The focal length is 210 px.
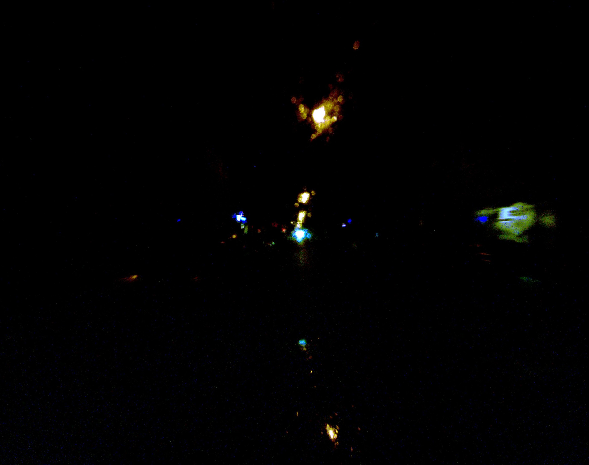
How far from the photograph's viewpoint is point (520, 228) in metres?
8.69

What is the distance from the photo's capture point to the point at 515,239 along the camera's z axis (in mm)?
8889

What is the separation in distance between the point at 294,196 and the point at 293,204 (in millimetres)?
2364

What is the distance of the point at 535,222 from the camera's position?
8.12 meters

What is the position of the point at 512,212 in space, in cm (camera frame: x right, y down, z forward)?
(1138, -119, 1085)

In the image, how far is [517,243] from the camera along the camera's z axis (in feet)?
28.8

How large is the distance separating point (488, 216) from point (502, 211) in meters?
1.54

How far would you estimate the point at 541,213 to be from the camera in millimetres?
8386

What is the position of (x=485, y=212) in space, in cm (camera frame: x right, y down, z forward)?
(998, -116, 1087)

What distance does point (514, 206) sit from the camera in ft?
29.5

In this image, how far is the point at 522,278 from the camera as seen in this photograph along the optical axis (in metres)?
4.31

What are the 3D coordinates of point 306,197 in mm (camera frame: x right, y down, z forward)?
(2068, -7134, 39628)

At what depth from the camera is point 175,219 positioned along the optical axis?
9636mm

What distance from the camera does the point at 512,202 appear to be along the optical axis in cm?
890
